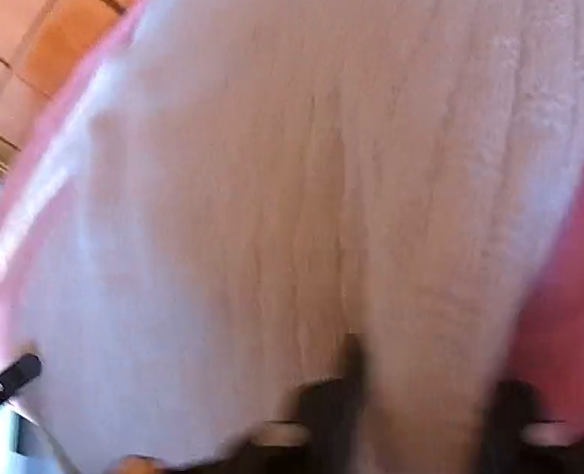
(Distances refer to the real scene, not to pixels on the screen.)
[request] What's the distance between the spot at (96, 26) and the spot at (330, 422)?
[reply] My estimate is 37.9 inches.
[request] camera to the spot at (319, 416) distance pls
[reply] 3.4 inches.
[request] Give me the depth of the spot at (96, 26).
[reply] Looks like 32.5 inches.
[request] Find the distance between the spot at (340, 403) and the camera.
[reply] I'd say 3.6 inches.
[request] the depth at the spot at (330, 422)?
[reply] Roughly 3.3 inches.
